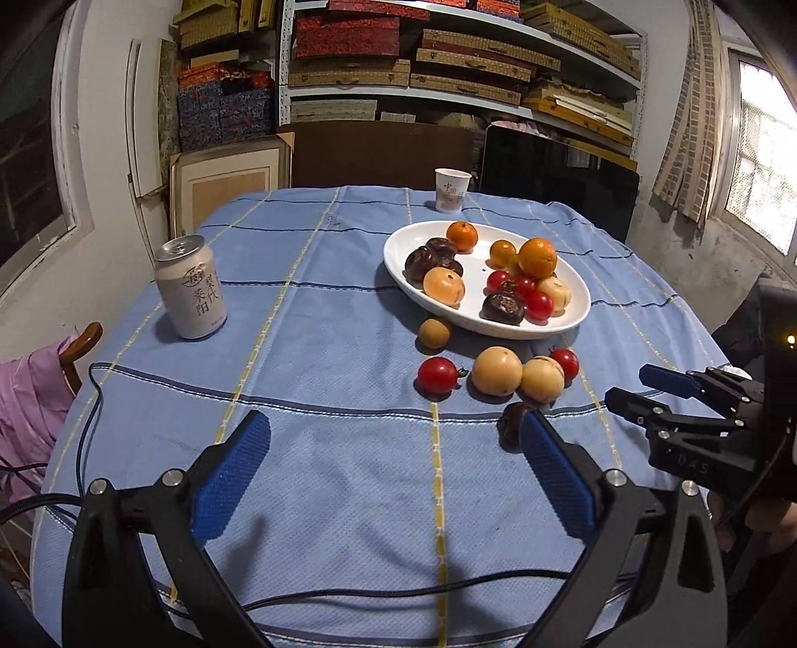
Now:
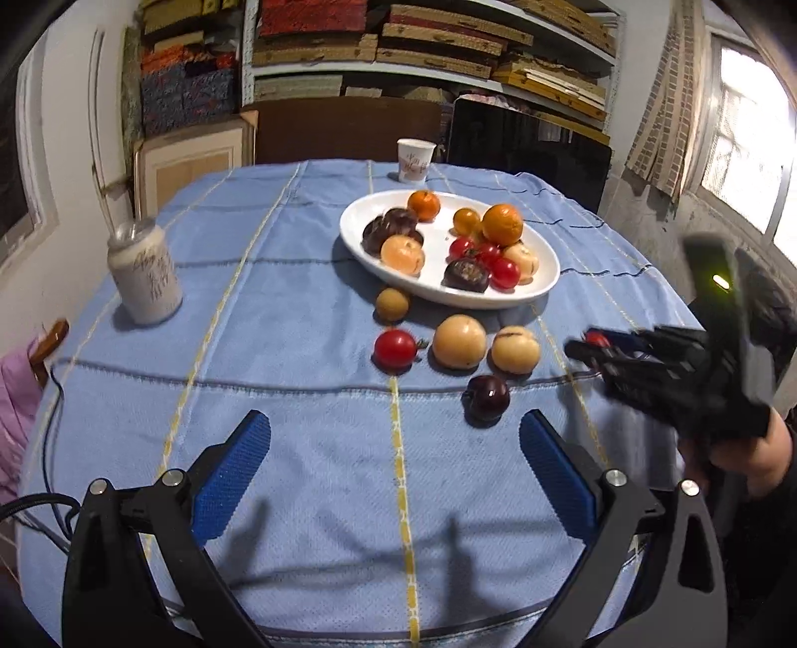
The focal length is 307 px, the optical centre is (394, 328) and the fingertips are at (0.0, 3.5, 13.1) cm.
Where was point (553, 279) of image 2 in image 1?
[584, 312]
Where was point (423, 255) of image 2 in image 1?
[463, 286]
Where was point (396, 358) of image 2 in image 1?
[438, 385]
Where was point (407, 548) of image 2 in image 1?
[442, 560]
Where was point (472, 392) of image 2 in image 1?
[506, 419]
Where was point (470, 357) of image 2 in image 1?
[506, 386]
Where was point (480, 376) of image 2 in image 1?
[514, 404]
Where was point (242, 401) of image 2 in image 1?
[287, 418]
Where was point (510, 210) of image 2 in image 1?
[545, 244]
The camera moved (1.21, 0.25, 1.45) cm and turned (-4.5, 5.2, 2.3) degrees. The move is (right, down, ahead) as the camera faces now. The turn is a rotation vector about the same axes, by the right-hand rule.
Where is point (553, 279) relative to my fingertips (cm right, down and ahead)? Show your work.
Match in image 1: (584, 312)
Lens distortion: too large to triangulate
Depth by eye: about 28.1 cm
Right of the camera: about 16.3 cm
Down from the camera: about -5.0 cm
From the fingertips = (right, down, depth) - fingertips = (16.3, -5.0, 28.1) - (0.0, 3.5, 13.1) = (16.3, -8.5, 15.0) cm
Would closing now pinch that exact spot? no
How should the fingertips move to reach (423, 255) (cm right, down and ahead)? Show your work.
Match in image 1: (463, 286)
Lens distortion: too large to triangulate
Depth by eye: about 28.8 cm
Right of the camera: about 2.8 cm
Down from the camera: about -7.0 cm
From the fingertips = (right, down, depth) - fingertips = (2.8, -7.0, 28.8) - (0.0, 3.5, 13.1) = (2.8, -10.5, 15.7) cm
Would closing now pinch that exact spot? no
